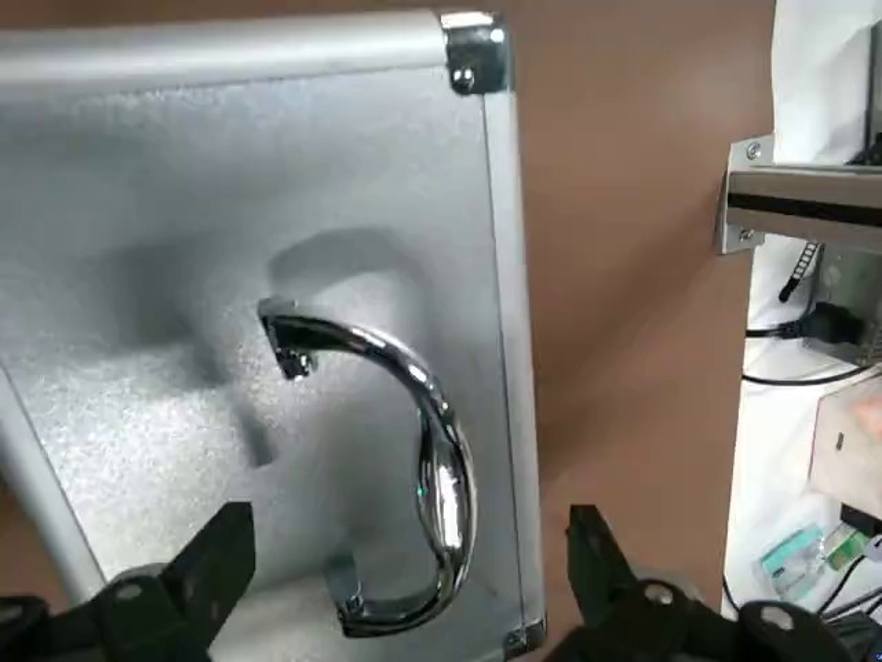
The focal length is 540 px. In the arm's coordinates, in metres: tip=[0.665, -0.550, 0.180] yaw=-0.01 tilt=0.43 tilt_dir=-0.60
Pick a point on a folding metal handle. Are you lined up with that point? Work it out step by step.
Folding metal handle: pixel (429, 457)
Where the gripper would land: (397, 475)
Offset right in the picture ≈ 0.007 m
Offset up in the picture ≈ 0.013 m
Picture right, in the arm's axes = (cos(yaw), sin(yaw)) = (cos(-0.01), sin(-0.01)) = (1.000, -0.010)
Picture up, in the arm's axes = (-sin(yaw), cos(yaw)) = (0.010, 1.000)
Move = offset right · picture right + offset up · picture up = 0.007 · (1.000, -0.010) + 0.013 · (0.010, 1.000) = (0.007, 0.013) m
Target = tip + move = (0.665, -0.550) + (0.007, 0.013) = (0.672, -0.537) m
Length of the move = √(0.007² + 0.013²) = 0.015 m
Lined up (within 0.02 m)? 0.015 < 0.02, so yes
